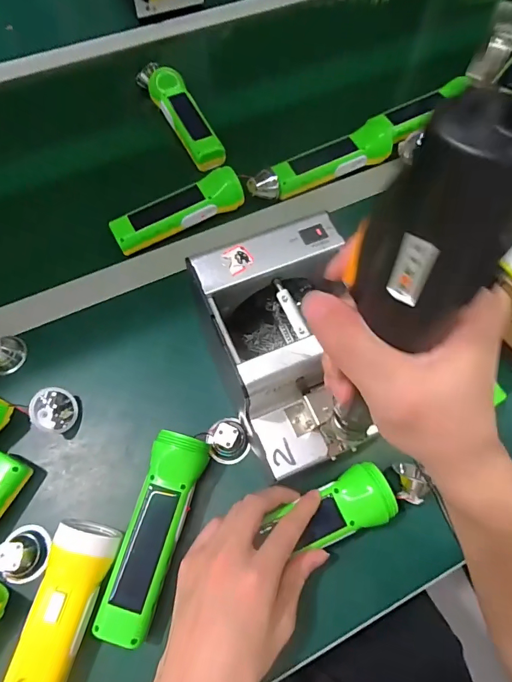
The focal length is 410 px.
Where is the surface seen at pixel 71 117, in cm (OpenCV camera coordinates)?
(-28.3, -34.4, 62.2)

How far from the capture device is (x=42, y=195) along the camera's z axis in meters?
0.601

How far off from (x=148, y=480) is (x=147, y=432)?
0.066 meters

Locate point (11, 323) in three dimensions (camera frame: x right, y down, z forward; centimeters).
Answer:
(-28.3, -2.1, 46.9)

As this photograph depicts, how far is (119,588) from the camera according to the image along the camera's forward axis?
1.096ft

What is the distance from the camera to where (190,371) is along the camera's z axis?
0.421 meters

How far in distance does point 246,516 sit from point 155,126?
0.649 metres

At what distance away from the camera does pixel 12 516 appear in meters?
0.372

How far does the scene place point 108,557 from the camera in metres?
0.333

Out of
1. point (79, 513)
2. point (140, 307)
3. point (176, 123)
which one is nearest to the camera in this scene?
point (79, 513)

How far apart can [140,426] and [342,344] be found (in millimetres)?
289

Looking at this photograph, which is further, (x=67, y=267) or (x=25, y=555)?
(x=67, y=267)

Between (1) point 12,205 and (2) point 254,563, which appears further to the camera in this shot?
(1) point 12,205

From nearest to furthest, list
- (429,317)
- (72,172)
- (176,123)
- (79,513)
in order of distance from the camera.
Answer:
(429,317), (79,513), (176,123), (72,172)

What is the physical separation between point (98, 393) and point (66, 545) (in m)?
0.146

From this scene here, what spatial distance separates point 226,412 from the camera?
41.6 centimetres

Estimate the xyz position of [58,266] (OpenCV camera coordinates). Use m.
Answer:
(-0.312, -0.118, 0.640)

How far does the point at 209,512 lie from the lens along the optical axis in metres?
0.380

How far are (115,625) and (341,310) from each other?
12.34 inches

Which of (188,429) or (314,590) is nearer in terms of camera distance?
(314,590)

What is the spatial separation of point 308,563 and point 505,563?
0.477 ft

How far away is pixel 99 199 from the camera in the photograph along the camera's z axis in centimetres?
66.6

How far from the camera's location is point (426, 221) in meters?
0.134
